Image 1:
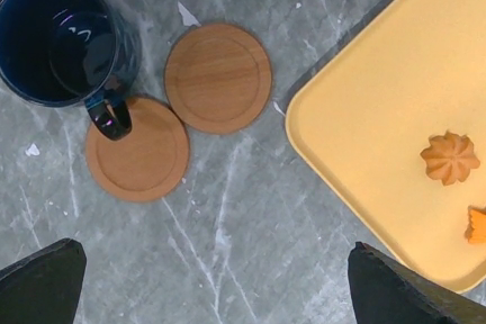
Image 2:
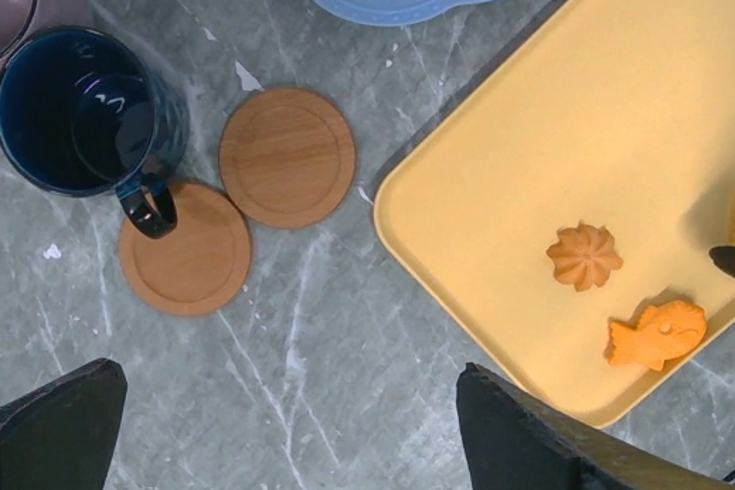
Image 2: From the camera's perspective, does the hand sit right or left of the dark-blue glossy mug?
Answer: Right
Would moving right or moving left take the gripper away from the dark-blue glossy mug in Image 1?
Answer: Right
